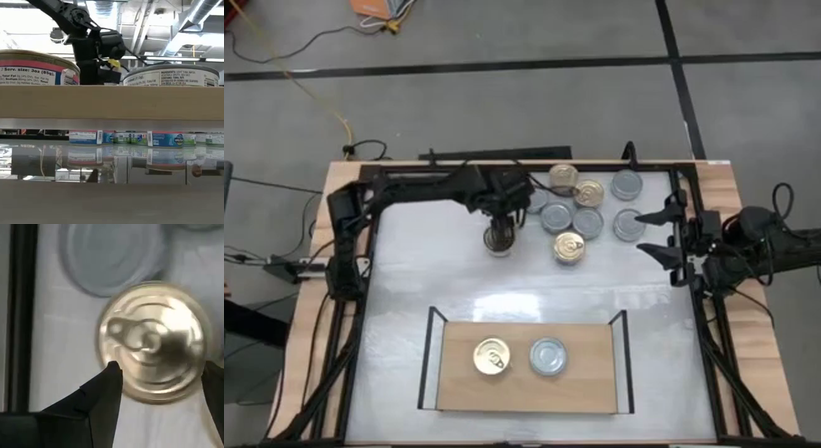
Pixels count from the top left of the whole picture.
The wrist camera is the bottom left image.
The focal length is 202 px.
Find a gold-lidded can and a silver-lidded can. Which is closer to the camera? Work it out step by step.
Gold-lidded can: pixel (154, 342), depth ≈ 12.8 cm
Silver-lidded can: pixel (110, 255), depth ≈ 15.5 cm
Comparison: 12.8 < 15.5
Answer: gold-lidded can
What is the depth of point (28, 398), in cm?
22.9
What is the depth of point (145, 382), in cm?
13.4
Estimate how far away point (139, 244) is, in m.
0.15
